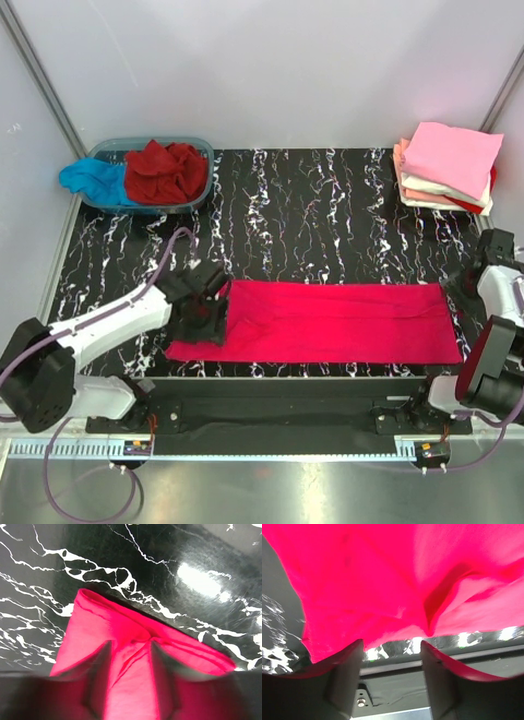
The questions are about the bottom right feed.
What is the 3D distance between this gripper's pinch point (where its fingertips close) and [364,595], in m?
0.054

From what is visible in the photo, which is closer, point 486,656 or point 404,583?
point 404,583

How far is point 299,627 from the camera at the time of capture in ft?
0.595

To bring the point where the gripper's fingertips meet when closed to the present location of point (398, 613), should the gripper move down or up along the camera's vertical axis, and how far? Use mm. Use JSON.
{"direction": "up", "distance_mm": 30}

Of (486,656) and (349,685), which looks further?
(486,656)

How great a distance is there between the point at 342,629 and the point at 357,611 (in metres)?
0.030

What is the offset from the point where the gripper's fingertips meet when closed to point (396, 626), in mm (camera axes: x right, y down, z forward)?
(5, -16, 32)

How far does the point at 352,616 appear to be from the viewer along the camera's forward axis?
0.172 metres

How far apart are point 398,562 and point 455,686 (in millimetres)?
113

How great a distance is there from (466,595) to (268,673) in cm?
27.8

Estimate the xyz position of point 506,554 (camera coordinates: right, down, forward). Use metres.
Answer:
(0.104, -0.064, 0.145)

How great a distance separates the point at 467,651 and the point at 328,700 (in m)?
0.214

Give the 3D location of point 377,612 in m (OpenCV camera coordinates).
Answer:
(-0.017, -0.012, 0.168)

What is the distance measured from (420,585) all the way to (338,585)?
7.8 centimetres

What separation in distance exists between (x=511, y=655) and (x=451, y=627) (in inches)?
5.42

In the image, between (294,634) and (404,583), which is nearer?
(404,583)

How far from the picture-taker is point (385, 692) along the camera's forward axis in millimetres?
279

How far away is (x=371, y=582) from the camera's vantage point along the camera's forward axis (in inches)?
5.89

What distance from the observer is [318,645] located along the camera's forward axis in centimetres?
18.2

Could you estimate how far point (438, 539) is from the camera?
0.431ft

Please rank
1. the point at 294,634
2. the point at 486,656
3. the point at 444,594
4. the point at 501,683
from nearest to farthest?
the point at 501,683 < the point at 444,594 < the point at 294,634 < the point at 486,656

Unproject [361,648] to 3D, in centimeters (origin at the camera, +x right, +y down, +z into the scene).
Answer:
(-2.8, 2.2, 13.6)

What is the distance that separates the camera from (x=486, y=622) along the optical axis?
193 millimetres

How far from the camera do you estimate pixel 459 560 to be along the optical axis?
0.145 m

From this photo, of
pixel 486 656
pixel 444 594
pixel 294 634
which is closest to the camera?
pixel 444 594

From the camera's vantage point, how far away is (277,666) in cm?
21.7

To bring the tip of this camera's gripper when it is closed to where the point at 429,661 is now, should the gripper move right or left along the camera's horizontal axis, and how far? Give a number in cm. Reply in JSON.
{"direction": "right", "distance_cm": 2.7}
